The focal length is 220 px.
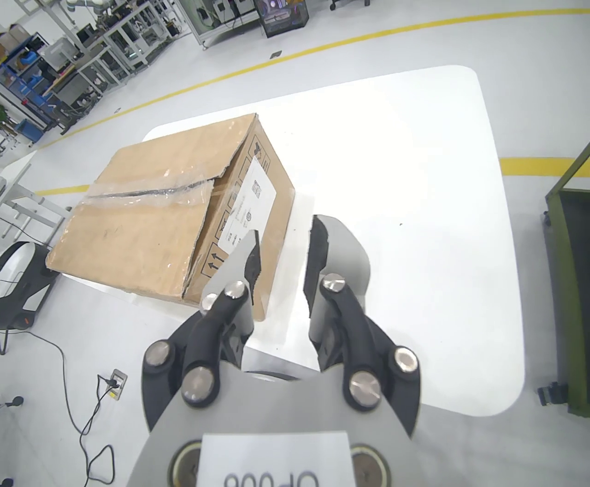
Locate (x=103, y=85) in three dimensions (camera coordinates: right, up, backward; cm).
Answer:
(-368.0, 300.8, -419.8)

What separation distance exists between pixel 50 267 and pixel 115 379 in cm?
115.6

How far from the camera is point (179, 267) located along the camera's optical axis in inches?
8.11

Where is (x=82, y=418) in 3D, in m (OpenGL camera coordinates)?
(-1.053, -0.963, -1.032)

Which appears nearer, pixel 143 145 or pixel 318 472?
pixel 318 472

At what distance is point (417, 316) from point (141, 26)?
19.876 ft

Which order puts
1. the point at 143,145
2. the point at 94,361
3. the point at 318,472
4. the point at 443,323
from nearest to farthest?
the point at 318,472
the point at 443,323
the point at 143,145
the point at 94,361

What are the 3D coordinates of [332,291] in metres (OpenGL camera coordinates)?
(0.018, -0.022, -0.084)

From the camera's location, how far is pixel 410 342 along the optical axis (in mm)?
242

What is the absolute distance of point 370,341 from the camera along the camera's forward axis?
0.069m

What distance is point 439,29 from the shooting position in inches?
58.77

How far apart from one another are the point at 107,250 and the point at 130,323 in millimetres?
1257

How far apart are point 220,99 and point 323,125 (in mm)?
2136

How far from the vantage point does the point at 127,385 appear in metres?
1.037

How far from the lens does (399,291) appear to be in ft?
0.889

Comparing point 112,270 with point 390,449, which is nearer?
point 390,449

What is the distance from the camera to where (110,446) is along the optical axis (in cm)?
91.6

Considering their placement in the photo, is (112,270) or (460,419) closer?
(112,270)

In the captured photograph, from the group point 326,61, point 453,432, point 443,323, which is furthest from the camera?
point 326,61

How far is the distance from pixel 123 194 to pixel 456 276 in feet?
1.459

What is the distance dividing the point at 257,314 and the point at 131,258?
16.8 cm

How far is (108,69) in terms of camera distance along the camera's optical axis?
3.834 m

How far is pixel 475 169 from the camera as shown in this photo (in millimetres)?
304
